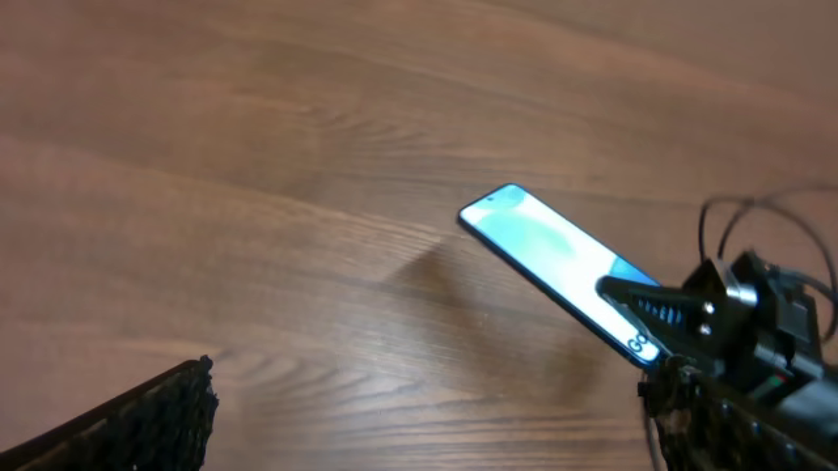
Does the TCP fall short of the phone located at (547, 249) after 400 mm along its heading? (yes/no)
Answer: No.
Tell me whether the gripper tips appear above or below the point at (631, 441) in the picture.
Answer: Above.
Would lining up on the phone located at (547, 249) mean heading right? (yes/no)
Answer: Yes.
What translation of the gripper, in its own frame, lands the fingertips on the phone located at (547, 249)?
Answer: 90 mm right, then 67 mm down, then 194 mm forward.
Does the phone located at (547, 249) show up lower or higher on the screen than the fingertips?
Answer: Higher.
